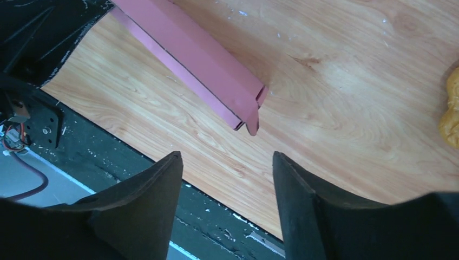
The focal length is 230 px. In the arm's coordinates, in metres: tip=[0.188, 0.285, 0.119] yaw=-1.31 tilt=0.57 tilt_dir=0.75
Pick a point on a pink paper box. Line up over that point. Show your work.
Pink paper box: pixel (223, 83)
Going straight down, the gripper lands at: (252, 109)
Offset right in the picture ≈ -0.001 m
Offset up in the picture ≈ 0.044 m
Picture right, in the arm's axes = (cos(yaw), sin(yaw)) = (cos(-1.31), sin(-1.31)) = (0.258, -0.966)
Picture up, in the arm's axes = (-sin(yaw), cos(yaw)) = (0.966, 0.258)
Move = offset right * picture right + offset up * picture up = -0.001 * (0.258, -0.966) + 0.044 * (0.966, 0.258) = (0.042, 0.012) m
New position = tip + move = (0.188, 0.285) + (0.042, 0.012) = (0.230, 0.297) m
Length of the move = sqrt(0.042^2 + 0.012^2) = 0.044 m
Lined up already (within 0.02 m)? 0.044 >= 0.02, so no
